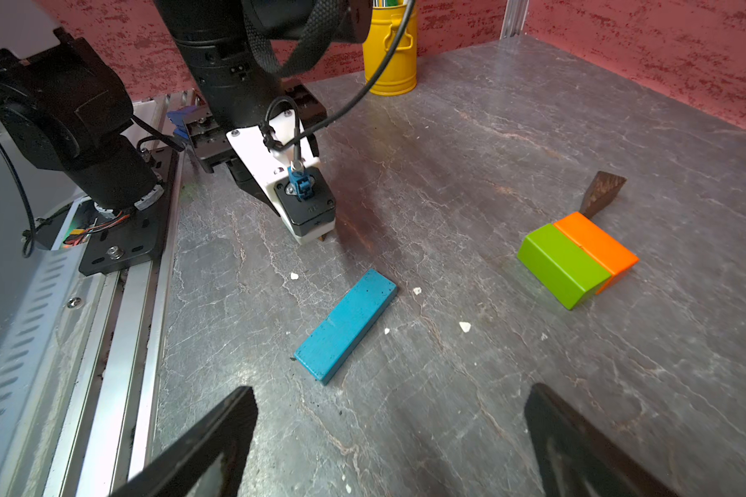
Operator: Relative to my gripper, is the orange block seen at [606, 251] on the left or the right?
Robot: right
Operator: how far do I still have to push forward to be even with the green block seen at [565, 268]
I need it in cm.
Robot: 12.9 cm
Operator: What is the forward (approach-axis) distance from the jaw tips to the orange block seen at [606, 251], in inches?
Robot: 5.5 in
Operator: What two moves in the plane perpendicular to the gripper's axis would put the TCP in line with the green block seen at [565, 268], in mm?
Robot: 138 mm right; 26 mm down
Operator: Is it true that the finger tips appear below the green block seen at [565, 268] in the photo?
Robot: yes
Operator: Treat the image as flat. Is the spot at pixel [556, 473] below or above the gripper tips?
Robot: below
